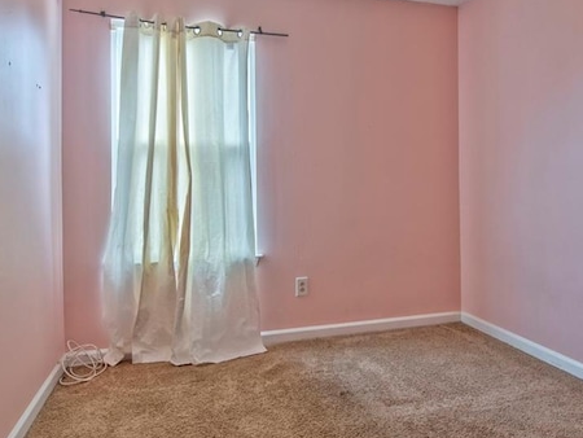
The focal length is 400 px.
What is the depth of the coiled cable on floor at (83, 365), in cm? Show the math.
Endpoints: (61, 364), (107, 364)
True size ≈ 26.4 cm
Size in pixels = 107 - 61 = 46 px
Distance = focal length × true size / size in pixels = 400 × 26.4 / 46 = 229.6 cm
